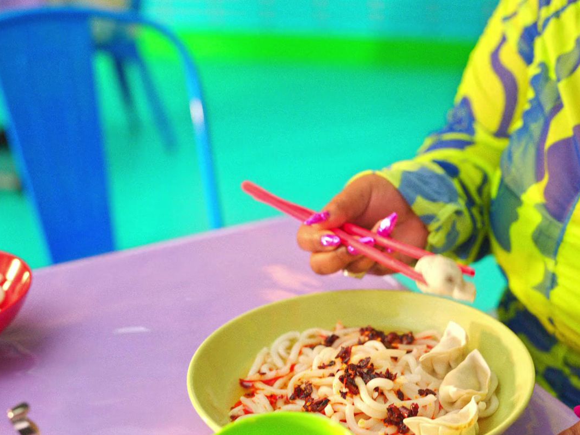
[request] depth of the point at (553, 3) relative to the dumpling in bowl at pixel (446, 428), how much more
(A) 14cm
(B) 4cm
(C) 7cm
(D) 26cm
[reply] D
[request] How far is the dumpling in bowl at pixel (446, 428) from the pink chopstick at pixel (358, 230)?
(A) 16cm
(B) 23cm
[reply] B
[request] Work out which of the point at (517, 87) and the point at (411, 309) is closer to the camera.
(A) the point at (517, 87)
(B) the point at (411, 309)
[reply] B
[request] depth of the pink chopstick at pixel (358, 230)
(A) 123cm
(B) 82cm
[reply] B
